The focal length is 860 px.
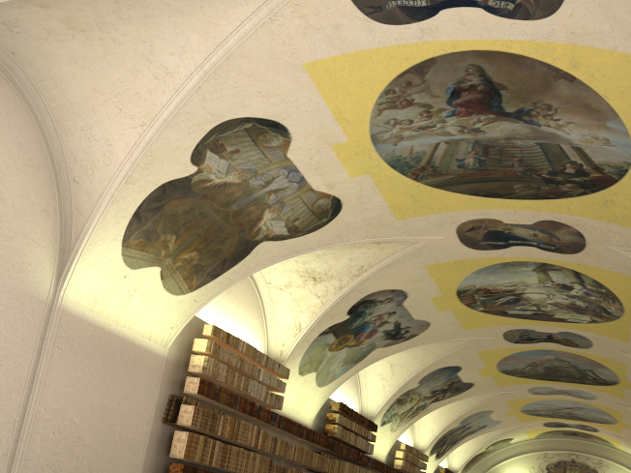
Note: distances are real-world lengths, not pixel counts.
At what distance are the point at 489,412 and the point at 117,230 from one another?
24.0m

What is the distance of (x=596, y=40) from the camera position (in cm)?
969

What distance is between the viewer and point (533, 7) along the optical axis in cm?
951

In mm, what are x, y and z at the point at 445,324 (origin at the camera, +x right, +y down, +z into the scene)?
(3359, 2270, 21909)

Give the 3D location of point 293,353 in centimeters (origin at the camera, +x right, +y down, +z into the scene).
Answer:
(-48, 261, 1907)

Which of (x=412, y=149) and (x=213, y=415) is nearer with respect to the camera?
(x=412, y=149)

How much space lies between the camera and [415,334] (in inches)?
869

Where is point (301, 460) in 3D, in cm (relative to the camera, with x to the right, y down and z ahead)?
(-33, 520, 1963)

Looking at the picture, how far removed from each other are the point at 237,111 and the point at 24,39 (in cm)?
273

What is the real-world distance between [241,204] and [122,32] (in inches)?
155

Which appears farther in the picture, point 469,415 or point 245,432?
point 469,415

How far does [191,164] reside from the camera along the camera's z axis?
12344mm

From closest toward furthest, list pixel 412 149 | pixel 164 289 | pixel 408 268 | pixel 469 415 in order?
pixel 412 149 → pixel 164 289 → pixel 408 268 → pixel 469 415

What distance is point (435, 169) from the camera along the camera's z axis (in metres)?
13.9

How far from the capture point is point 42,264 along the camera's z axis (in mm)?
11868

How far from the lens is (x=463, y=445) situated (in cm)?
3940

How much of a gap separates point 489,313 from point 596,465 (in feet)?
73.1

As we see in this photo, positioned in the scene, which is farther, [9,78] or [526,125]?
[526,125]

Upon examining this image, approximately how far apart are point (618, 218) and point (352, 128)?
492 cm

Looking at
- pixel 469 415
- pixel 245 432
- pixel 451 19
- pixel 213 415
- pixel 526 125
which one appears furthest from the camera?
pixel 469 415

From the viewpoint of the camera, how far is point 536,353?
82.0 ft

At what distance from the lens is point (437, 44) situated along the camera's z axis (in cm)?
1060

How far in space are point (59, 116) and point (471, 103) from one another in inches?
217
